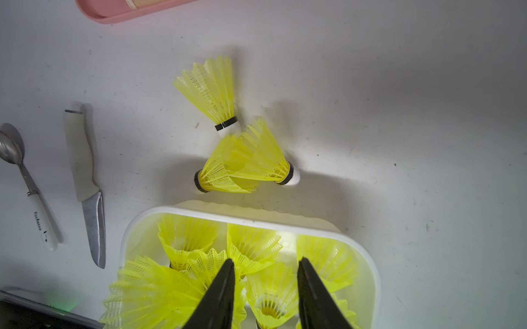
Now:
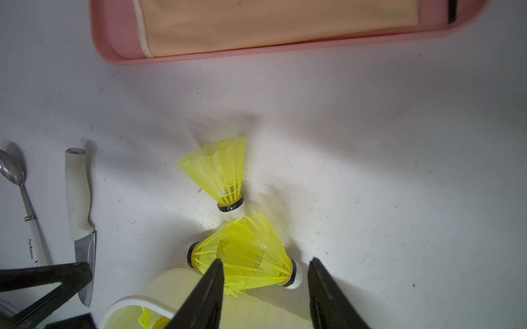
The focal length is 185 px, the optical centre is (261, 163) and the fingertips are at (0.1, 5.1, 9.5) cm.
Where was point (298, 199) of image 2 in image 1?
[286, 112]
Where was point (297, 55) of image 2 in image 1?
out of view
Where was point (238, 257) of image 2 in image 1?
[240, 164]
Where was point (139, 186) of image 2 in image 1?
[139, 136]
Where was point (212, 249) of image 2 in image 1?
[215, 164]
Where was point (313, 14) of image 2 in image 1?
out of view
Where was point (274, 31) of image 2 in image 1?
out of view
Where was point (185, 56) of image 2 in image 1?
[167, 3]
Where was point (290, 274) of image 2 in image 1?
[287, 173]
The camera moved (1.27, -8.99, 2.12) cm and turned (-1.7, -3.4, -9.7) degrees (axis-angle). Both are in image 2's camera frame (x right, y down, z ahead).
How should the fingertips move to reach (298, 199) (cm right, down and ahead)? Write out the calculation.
In image 1: (286, 112)
Lens distortion: small, but non-square pixels can throw off triangulation
Depth ≈ 19.1 cm
Right of the camera ≈ 3.8 cm
Down from the camera ≈ 3.4 cm
Offset = (right, down, depth) - fingertips = (3.8, 3.4, 19.1) - (0.1, 5.1, 9.5) = (3.7, -1.7, 9.6) cm
Between the fingers? no
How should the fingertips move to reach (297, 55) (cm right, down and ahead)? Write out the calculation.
In image 1: out of view, so can't triangulate
Depth ≈ 18.1 cm
Right of the camera ≈ 3.4 cm
Down from the camera ≈ -9.9 cm
Offset = (right, down, depth) - fingertips = (3.4, -9.9, 18.1) - (0.1, 5.1, 9.5) = (3.3, -15.0, 8.6) cm
Between the fingers? no
